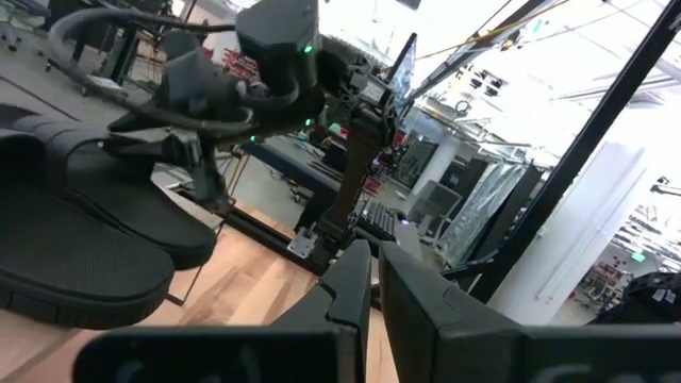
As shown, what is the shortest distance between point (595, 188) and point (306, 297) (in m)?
4.078

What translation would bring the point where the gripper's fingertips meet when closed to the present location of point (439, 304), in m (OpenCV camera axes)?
(0.008, 0.002, -0.045)

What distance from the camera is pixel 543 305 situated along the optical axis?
3.416 metres

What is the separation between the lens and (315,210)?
1.090 meters

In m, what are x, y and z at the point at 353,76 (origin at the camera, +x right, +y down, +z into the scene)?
(0.010, -0.122, 0.352)

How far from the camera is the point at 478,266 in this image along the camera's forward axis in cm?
77.3

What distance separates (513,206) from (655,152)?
1326mm

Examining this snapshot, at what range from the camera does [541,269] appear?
3.451 meters

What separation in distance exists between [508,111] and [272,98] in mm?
4776

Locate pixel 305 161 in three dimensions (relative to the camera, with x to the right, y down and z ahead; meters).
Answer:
(-0.132, -0.118, 1.210)

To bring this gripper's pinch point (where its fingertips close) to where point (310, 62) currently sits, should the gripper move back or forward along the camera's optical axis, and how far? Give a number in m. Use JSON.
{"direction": "forward", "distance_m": 0.184}

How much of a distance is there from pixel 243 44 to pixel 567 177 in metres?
0.685

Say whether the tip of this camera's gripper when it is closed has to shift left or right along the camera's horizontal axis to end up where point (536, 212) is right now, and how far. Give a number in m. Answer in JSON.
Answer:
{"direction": "right", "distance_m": 0.395}

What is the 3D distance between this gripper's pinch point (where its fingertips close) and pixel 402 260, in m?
0.024

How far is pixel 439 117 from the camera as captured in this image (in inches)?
186.98

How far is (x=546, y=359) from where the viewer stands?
3.5 centimetres

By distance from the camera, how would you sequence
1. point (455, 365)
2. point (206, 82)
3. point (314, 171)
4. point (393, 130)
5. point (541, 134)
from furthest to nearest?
1. point (541, 134)
2. point (314, 171)
3. point (393, 130)
4. point (206, 82)
5. point (455, 365)

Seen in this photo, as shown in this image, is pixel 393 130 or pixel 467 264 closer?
pixel 393 130

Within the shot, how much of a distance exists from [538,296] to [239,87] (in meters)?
3.920

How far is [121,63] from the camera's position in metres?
3.719

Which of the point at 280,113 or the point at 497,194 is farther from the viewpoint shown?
the point at 497,194

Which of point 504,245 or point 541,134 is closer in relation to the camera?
point 504,245

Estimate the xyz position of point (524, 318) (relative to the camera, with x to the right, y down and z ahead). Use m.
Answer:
(1.837, 1.259, 3.486)

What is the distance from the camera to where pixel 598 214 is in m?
3.283

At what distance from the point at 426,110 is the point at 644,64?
4.305 meters

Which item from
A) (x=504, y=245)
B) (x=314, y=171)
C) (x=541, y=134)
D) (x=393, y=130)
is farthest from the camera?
(x=541, y=134)

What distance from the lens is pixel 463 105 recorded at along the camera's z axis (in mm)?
4657
